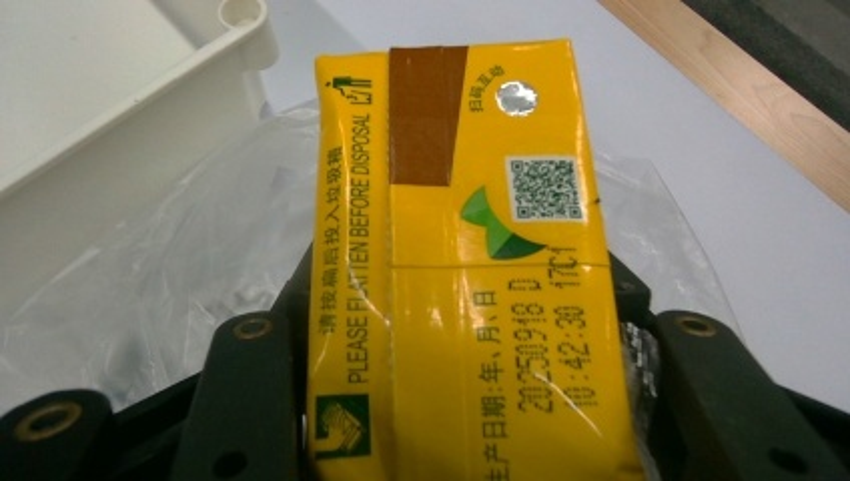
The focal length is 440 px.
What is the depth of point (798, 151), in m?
0.265
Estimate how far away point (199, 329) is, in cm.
20.8
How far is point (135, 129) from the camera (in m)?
0.166
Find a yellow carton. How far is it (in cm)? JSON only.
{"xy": [468, 379], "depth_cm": 6.6}
